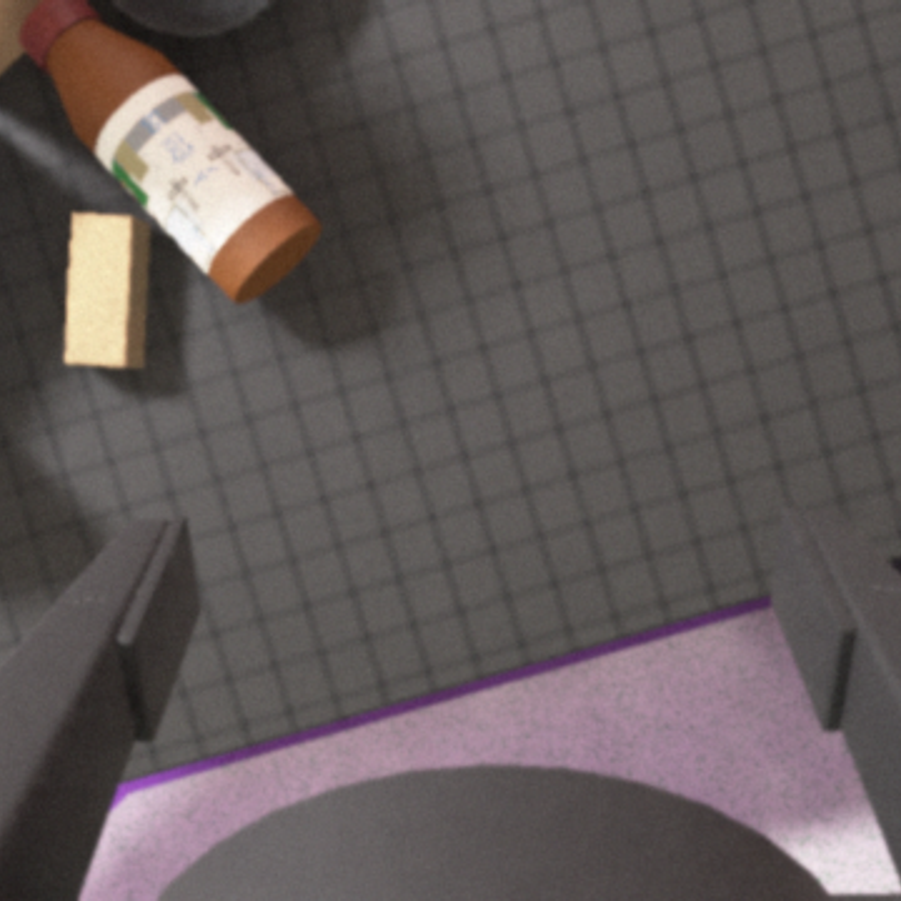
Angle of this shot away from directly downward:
5 deg
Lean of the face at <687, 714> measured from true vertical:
0 deg
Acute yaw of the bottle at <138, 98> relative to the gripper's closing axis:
48 deg
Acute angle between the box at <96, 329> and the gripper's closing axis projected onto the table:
85 deg
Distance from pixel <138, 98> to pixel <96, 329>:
0.090 metres
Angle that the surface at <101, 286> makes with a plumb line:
90 deg
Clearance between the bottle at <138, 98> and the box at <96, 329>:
0.006 metres
